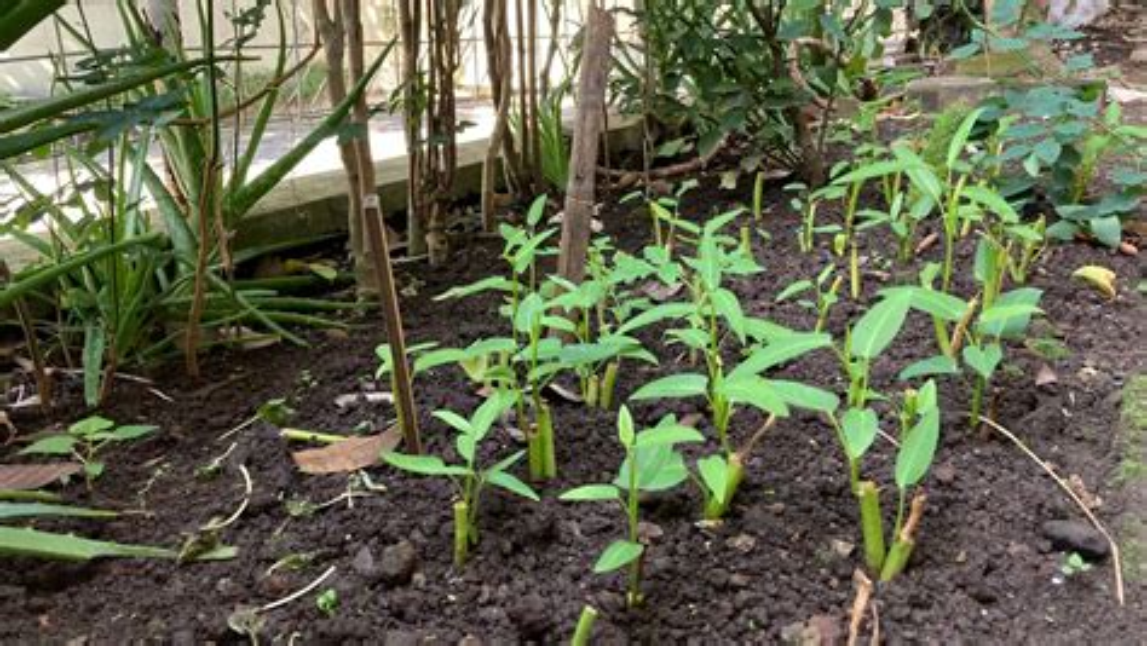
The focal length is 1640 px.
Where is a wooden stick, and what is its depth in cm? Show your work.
Pixel: (1073, 497)
Edge pixels: (986, 417), (1124, 603)
Size in pixels = √((1124 - 986)² + (603 - 417)²) = 232 px
Physical size ≈ 16.4 cm
Depth = focal length × physical size / size in pixels = 1640 × 16.4 / 232 = 115.9 cm
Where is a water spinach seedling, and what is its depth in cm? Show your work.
Pixel: (906, 475)
Edge pixels: (882, 579), (908, 390)
Size in pixels = √((908 - 882)² + (579 - 390)²) = 191 px
Physical size ≈ 12.5 cm
Depth = focal length × physical size / size in pixels = 1640 × 12.5 / 191 = 107.3 cm
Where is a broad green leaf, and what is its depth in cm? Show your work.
Pixel: (780, 352)
Edge pixels: (729, 373), (826, 335)
Size in pixels = √((826 - 729)² + (373 - 335)²) = 104 px
Physical size ≈ 7.1 cm
Depth = focal length × physical size / size in pixels = 1640 × 7.1 / 104 = 112.0 cm
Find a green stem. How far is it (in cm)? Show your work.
Pixel: (872, 526)
Edge pixels: (867, 480), (877, 572)
Size in pixels = √((877 - 867)² + (572 - 480)²) = 93 px
Physical size ≈ 6.0 cm
Depth = focal length × physical size / size in pixels = 1640 × 6.0 / 93 = 105.8 cm
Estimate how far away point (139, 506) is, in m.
1.194
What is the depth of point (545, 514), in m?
1.130
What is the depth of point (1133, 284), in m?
1.574
